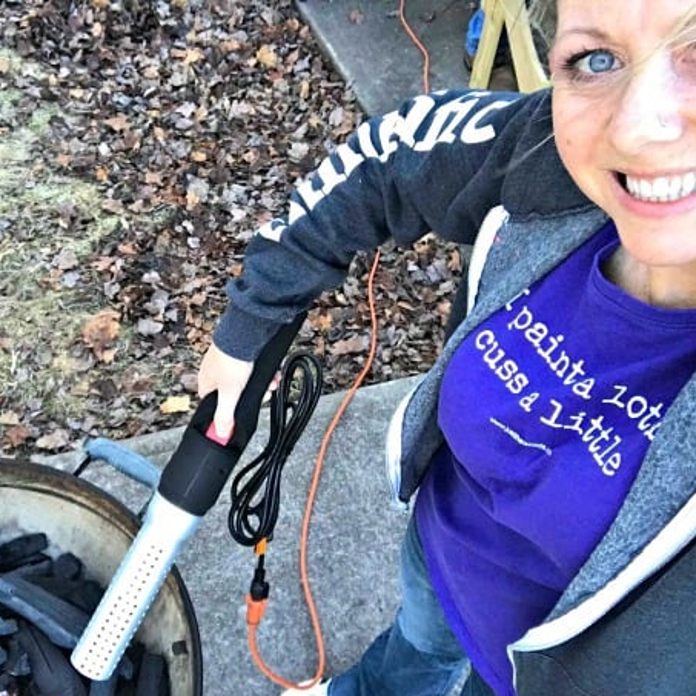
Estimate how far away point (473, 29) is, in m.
3.831
